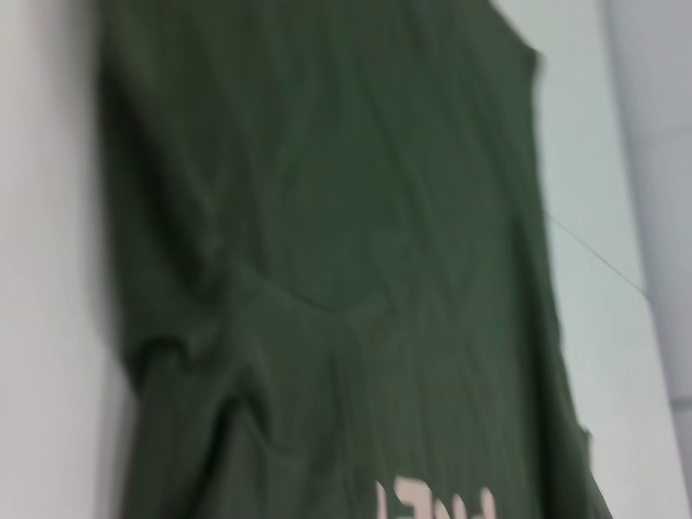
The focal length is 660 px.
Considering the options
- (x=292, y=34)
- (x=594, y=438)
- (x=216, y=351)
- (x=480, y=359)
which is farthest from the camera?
(x=594, y=438)

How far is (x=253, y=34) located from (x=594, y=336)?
1.501ft

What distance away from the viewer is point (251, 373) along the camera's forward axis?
261 millimetres

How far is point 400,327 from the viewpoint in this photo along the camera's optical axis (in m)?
0.38

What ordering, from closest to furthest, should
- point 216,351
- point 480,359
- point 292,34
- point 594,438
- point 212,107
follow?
point 216,351 < point 212,107 < point 292,34 < point 480,359 < point 594,438

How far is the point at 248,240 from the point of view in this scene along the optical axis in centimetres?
29.6

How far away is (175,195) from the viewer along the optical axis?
0.803 ft

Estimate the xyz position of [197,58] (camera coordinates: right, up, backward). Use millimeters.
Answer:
(-64, 92, -299)

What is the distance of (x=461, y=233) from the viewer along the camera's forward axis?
466 millimetres

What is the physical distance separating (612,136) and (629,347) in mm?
307

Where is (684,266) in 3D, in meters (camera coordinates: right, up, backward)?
(0.422, -0.004, -0.813)

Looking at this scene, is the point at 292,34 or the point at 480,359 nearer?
the point at 292,34

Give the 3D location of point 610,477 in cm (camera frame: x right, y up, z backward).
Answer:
(23.5, -18.5, -57.6)

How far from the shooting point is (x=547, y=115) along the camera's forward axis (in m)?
0.69

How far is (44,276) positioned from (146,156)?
0.06 metres

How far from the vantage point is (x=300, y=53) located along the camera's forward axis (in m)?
0.36

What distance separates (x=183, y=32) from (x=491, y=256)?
290 mm

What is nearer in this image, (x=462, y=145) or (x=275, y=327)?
(x=275, y=327)

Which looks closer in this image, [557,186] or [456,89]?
[456,89]

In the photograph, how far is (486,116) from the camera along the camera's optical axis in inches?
21.38

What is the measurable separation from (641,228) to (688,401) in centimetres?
22.3

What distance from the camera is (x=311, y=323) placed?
0.31 meters
